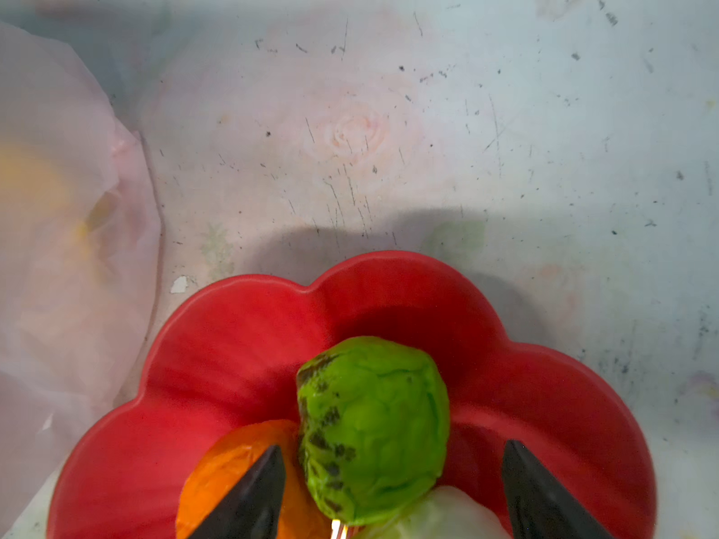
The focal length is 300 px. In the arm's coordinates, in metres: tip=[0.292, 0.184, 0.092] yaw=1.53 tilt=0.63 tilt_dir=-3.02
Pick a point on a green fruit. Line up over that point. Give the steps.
Green fruit: pixel (374, 433)
Where the gripper would land: (390, 443)
Gap right in the picture ≈ -0.005 m
Gap up in the picture ≈ 0.004 m
Picture right, in the arm's axes = (cos(yaw), sin(yaw)) = (cos(1.53), sin(1.53)) = (0.041, 0.999)
Picture up, in the arm's axes = (-sin(yaw), cos(yaw)) = (-0.999, 0.041)
Move = gap right × picture right + gap up × picture up = -0.005 × (0.041, 0.999) + 0.004 × (-0.999, 0.041) = (-0.004, -0.005) m
Goal = tip + move = (0.292, 0.184) + (-0.004, -0.005) = (0.288, 0.179) m
Distance to move = √((-0.004)² + (-0.005)²) = 0.006 m
Lined up to begin with (within 0.02 m)? 0.006 < 0.02, so yes
